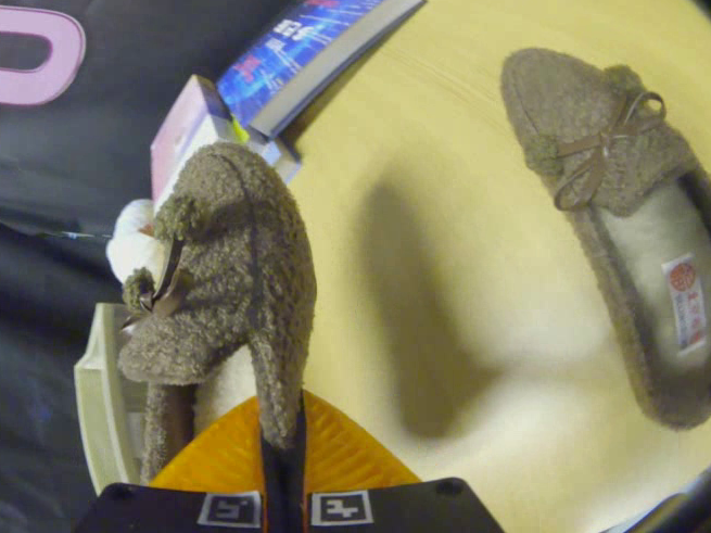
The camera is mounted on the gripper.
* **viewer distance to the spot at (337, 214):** 12.6 inches
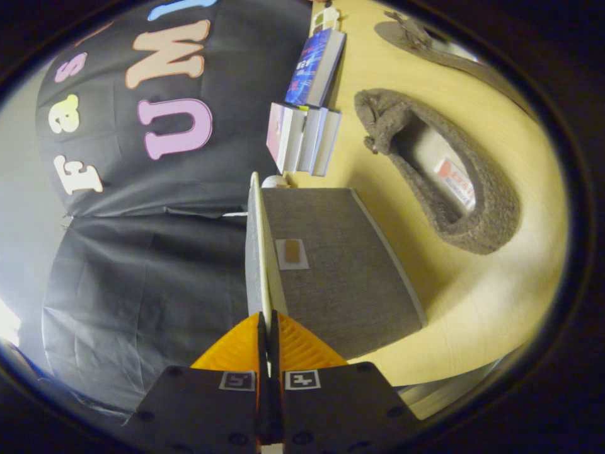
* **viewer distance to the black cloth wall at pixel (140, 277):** 26.2 inches
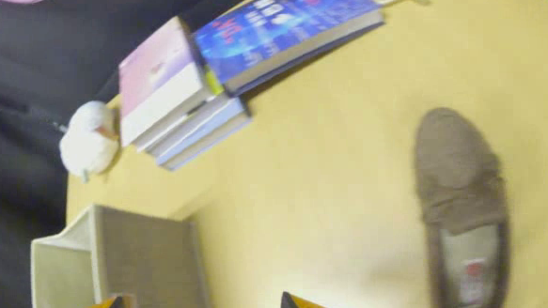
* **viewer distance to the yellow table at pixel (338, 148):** 14.3 inches
